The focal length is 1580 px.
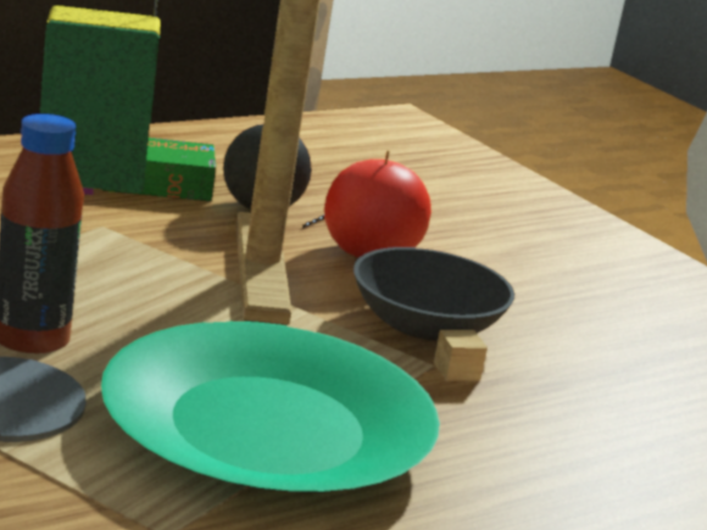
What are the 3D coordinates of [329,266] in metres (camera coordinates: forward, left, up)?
(1.117, 0.017, -0.001)

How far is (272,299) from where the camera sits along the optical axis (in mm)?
1019

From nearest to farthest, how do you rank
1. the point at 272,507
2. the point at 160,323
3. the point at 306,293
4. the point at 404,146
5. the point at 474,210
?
the point at 272,507 → the point at 160,323 → the point at 306,293 → the point at 474,210 → the point at 404,146

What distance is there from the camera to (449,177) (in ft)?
4.350

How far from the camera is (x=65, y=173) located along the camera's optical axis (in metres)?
0.894

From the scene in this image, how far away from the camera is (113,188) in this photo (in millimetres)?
1007

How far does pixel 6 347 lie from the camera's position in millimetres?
927

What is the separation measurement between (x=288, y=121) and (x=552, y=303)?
0.236 meters

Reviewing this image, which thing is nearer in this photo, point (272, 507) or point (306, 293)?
point (272, 507)

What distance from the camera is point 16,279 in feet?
2.979

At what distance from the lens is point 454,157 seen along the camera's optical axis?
4.507 ft

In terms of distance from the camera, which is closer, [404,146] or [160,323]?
[160,323]

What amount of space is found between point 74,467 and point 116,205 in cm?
37.1

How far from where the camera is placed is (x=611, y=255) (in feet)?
4.003

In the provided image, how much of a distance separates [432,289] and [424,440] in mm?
230

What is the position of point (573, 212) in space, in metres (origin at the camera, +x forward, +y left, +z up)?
(1.294, -0.178, 0.042)

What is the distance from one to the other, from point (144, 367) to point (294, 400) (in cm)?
8.9
